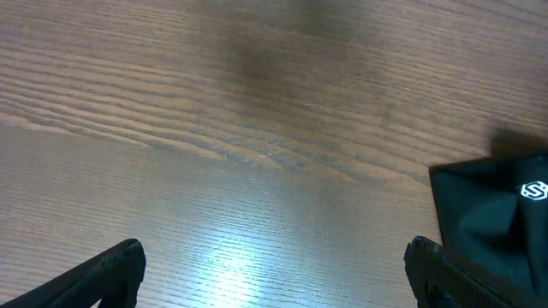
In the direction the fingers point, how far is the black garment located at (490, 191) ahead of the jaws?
roughly 144 mm
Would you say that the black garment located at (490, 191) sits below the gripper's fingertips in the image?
no
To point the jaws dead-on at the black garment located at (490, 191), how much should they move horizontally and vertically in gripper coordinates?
right by 199 mm, down by 71 mm
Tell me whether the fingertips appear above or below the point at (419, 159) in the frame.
below
